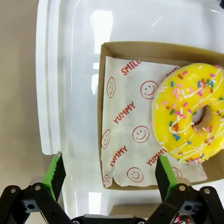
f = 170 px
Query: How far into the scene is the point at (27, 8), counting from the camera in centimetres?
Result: 13.6 cm
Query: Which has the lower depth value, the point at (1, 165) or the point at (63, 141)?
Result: the point at (63, 141)
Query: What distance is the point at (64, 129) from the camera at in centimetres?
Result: 15.9 cm
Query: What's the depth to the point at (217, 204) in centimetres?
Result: 7.2 cm
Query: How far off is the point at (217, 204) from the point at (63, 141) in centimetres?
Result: 14.1 cm
